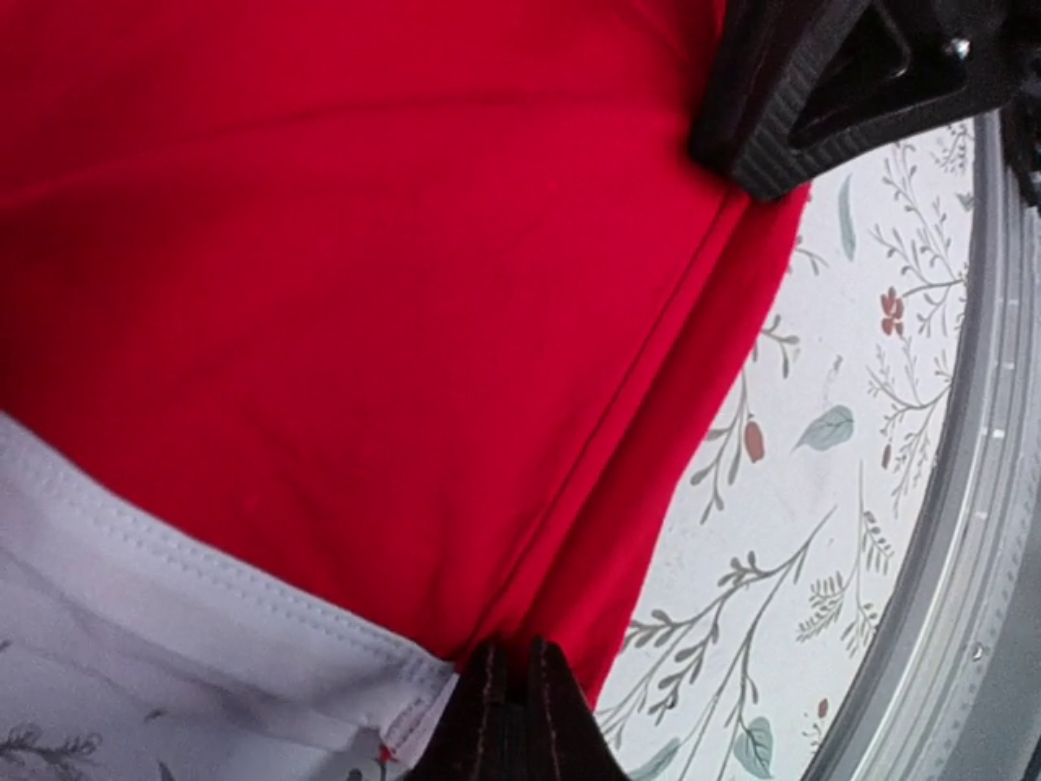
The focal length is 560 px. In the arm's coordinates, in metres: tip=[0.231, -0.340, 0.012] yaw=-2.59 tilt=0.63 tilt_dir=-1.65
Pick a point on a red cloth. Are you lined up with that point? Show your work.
Red cloth: pixel (381, 292)
Going straight down, the gripper lands at: (517, 663)
Offset right in the picture ≈ -0.024 m
Offset up in the picture ≈ 0.066 m
Picture right, in the arm's axes = (cos(yaw), sin(yaw)) = (cos(-2.59), sin(-2.59)) = (-0.852, -0.524)
Picture up, in the arm's axes = (-sin(yaw), cos(yaw)) = (0.524, -0.852)
Move = offset right * picture right + offset up * picture up = -0.024 * (-0.852, -0.524) + 0.066 * (0.524, -0.852) = (0.055, -0.044) m
Goal = tip + move = (0.231, -0.340) + (0.055, -0.044) = (0.286, -0.384) m
Distance to move = sqrt(0.055^2 + (-0.044)^2) = 0.070 m
Lined up (within 0.02 m)? 0.070 >= 0.02, so no
